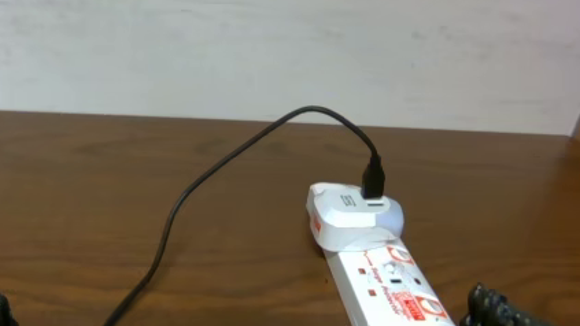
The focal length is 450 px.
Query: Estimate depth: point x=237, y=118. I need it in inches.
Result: Maybe 24.4 in.
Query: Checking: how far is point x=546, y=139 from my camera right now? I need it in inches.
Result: It's about 27.5 in away.
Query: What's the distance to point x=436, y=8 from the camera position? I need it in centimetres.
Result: Point x=436, y=8 sits about 59.7 cm away.
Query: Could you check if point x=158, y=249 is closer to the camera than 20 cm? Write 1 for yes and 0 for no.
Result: 0
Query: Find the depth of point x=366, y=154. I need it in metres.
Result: Somewhere near 0.573 m.
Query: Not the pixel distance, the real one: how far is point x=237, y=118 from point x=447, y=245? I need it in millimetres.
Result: Just about 322 mm.
